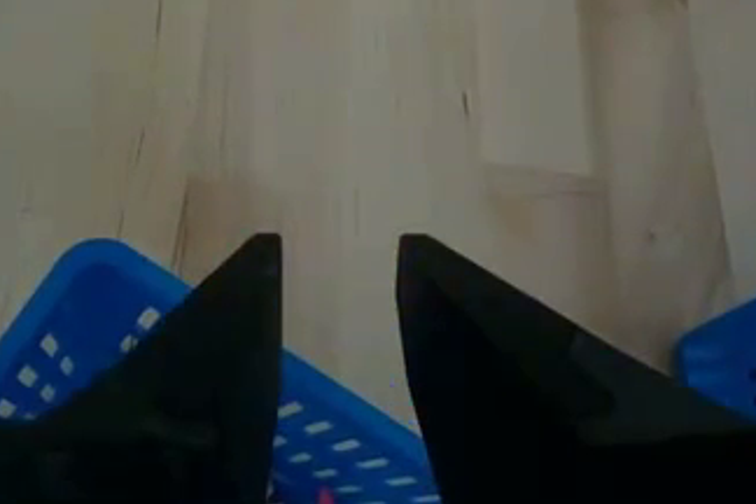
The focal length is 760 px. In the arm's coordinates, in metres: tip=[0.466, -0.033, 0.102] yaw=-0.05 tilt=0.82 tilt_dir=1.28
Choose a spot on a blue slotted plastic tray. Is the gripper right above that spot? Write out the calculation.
Blue slotted plastic tray: pixel (348, 451)
Going straight down, the gripper lands at: (227, 375)
Offset right in the picture ≈ 0.019 m
Offset up in the picture ≈ -0.020 m
Picture right, in the arm's axes = (cos(yaw), sin(yaw)) = (cos(-0.05), sin(-0.05)) = (0.999, -0.050)
Picture up, in the arm's axes = (-sin(yaw), cos(yaw)) = (0.050, 0.999)
Move = offset right × picture right + offset up × picture up = 0.019 × (0.999, -0.050) + (-0.020) × (0.050, 0.999) = (0.018, -0.021) m
Target = tip + move = (0.466, -0.033) + (0.018, -0.021) = (0.484, -0.054) m
Length of the move = √(0.018² + (-0.021)²) = 0.028 m
Lined up (within 0.02 m)? 0.028 ≥ 0.02, so no
